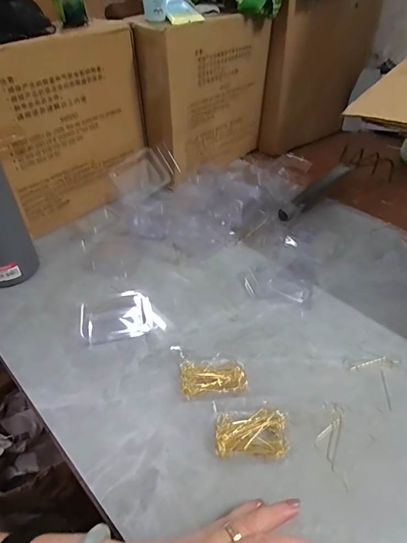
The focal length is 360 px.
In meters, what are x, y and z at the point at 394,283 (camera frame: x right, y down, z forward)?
(0.276, 0.017, 0.527)

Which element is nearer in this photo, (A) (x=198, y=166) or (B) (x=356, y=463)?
(B) (x=356, y=463)

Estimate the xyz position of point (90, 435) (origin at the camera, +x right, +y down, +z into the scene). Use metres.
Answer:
(-0.115, 0.167, 0.370)

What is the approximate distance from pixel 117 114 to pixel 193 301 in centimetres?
36.0

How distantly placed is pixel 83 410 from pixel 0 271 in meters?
0.242

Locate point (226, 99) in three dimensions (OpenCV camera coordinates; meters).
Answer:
(0.047, -0.341, 0.726)

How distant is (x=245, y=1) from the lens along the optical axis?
634 millimetres

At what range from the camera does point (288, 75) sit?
0.773 m

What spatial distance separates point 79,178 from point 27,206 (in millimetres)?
101

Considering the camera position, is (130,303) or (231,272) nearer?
(130,303)

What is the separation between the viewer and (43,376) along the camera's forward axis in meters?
0.420

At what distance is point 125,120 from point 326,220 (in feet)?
1.298

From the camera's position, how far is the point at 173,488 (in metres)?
0.332

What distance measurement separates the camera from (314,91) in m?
0.852

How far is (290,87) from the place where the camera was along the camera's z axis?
796 mm

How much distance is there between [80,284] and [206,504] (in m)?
0.343

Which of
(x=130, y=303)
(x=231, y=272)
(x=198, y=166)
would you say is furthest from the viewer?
(x=198, y=166)

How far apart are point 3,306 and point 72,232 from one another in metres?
0.172

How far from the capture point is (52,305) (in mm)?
514

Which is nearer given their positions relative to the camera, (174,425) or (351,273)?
(174,425)

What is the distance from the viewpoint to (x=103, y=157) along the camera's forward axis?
64.6cm

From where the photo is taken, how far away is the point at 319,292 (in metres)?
0.518

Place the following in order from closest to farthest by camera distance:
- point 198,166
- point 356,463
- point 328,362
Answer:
point 356,463
point 328,362
point 198,166
